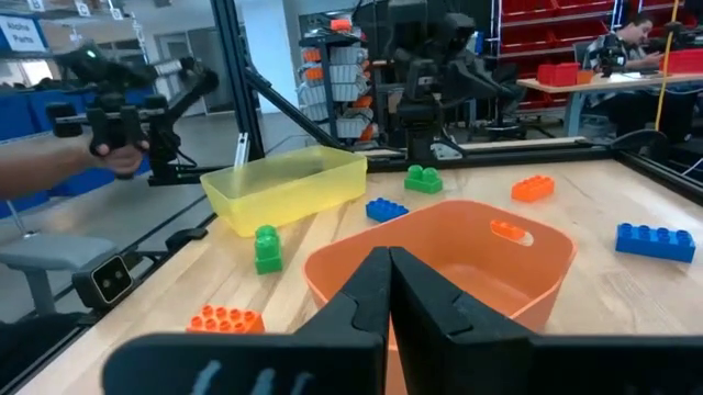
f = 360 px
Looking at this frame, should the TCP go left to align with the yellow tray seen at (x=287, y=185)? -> Yes.
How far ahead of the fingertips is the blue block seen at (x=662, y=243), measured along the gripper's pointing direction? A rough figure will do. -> 9 in.
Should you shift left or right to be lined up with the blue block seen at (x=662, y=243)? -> Right.
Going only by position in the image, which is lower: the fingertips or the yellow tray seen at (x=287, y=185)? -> The fingertips.
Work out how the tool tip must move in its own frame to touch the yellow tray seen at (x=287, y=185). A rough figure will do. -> Left: 4 in, down: 5 in and forward: 16 in.
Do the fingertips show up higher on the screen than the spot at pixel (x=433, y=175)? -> No.
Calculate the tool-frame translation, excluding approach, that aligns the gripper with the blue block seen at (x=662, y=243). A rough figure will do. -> Right: 12 in and down: 5 in.
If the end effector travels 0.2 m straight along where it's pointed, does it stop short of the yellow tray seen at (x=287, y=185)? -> Yes.
